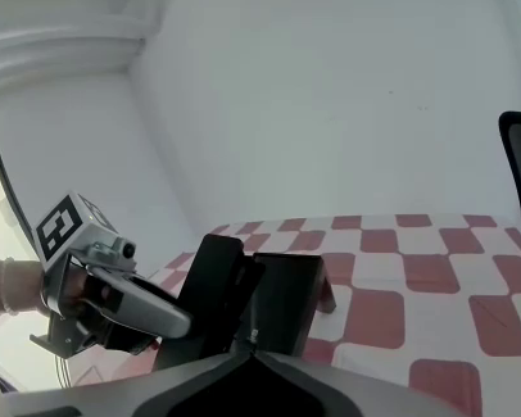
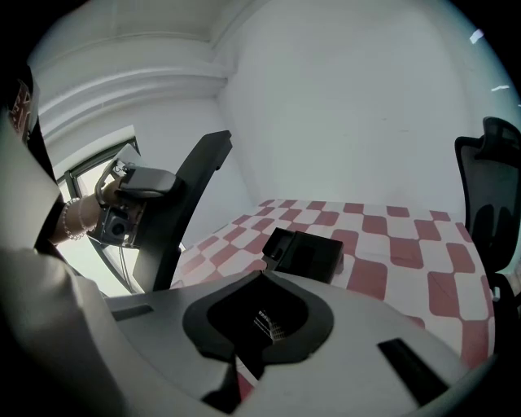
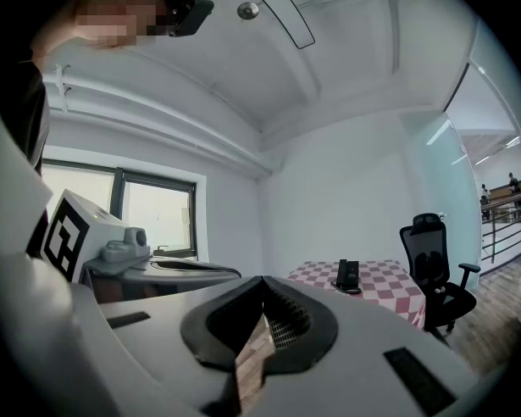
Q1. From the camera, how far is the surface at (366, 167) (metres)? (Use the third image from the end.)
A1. About 0.885 m.

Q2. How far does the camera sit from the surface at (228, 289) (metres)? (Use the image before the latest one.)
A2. About 0.066 m.

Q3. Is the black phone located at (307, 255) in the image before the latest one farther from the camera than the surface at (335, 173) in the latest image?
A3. No.

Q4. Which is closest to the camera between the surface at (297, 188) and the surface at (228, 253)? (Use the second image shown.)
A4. The surface at (228, 253).

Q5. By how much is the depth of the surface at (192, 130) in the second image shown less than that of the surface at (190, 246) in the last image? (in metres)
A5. 0.318 m.

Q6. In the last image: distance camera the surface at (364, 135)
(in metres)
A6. About 1.307 m.

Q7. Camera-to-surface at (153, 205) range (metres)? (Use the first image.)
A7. About 1.420 m.

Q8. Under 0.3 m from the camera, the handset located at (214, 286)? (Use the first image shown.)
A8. Yes.

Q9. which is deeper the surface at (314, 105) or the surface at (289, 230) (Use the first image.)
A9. The surface at (314, 105).

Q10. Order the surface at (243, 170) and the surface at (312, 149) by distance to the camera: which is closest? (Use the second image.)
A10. The surface at (312, 149).

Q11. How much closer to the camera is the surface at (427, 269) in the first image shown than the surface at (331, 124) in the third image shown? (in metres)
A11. 1.369 m.

